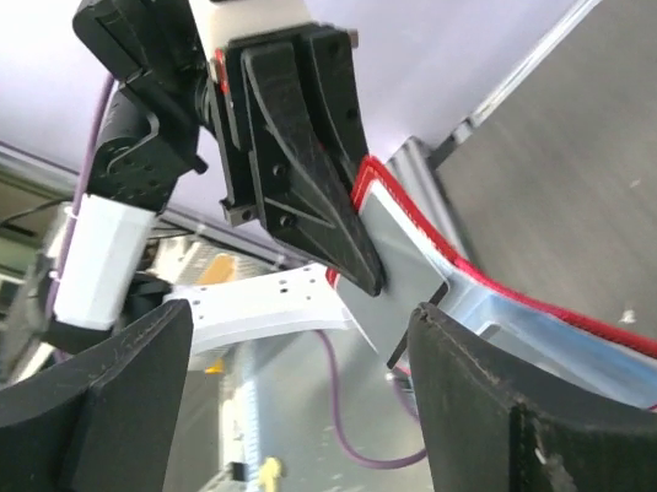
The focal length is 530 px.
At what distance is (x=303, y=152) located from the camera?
0.242 m

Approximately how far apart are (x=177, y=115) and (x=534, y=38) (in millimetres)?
554

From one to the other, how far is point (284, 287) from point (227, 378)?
559 mm

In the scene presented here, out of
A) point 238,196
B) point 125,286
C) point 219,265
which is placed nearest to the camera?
point 238,196

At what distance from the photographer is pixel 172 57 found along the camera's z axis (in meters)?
0.306

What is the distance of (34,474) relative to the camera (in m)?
0.063

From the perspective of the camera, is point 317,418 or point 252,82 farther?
point 317,418

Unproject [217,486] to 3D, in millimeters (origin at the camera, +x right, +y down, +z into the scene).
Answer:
(-178, 386, 843)

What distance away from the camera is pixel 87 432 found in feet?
0.256

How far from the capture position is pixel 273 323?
0.510 m

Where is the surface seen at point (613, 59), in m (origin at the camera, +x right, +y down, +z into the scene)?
(0.286, -0.187, 0.541)

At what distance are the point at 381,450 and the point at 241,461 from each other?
1.095 ft

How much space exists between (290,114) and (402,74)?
52.3cm

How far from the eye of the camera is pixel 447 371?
10.8 cm

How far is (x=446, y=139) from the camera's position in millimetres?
806

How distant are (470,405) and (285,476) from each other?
0.723m

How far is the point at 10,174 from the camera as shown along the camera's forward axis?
0.708m

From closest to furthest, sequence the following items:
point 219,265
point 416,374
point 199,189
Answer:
point 416,374, point 199,189, point 219,265

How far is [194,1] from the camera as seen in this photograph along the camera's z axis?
0.254 metres

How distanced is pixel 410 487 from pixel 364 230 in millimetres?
413

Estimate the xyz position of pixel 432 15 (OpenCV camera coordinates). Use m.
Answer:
(0.130, -0.289, 0.667)

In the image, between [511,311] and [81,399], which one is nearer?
[81,399]

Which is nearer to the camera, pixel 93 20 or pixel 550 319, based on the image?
pixel 550 319
